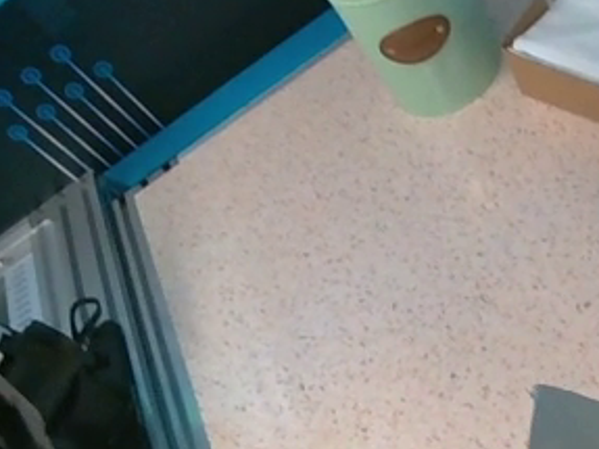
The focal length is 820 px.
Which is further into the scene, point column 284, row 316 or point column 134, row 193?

point column 134, row 193

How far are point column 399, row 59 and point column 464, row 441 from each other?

0.303 metres

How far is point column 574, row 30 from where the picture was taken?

0.621 metres

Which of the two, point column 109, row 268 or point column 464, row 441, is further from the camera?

point column 109, row 268

